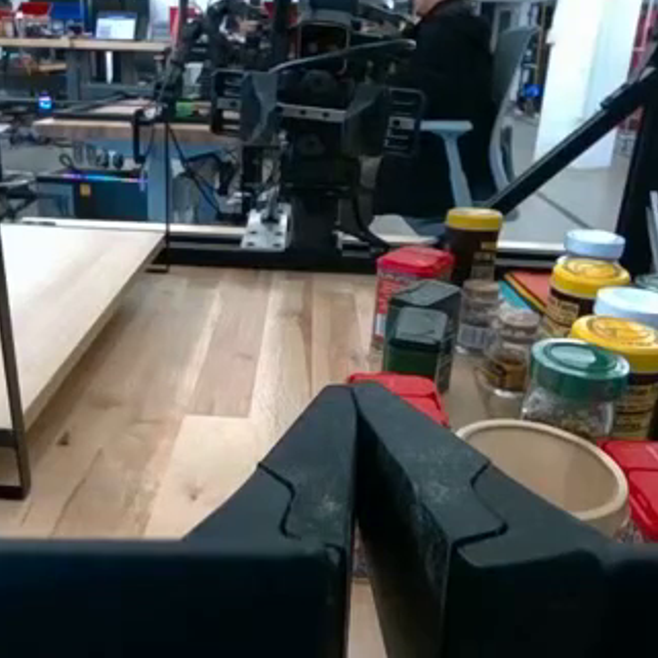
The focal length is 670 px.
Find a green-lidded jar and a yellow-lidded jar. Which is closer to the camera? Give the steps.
Green-lidded jar: at (579, 372), depth ≈ 32.3 cm
Yellow-lidded jar: at (615, 333), depth ≈ 36.5 cm
Compare the depths: 32.3 < 36.5
Closer to the camera: green-lidded jar
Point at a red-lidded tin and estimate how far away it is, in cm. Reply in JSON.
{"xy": [410, 265], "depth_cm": 55.3}
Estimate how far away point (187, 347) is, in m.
0.534
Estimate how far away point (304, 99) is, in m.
0.582
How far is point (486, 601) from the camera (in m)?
0.053
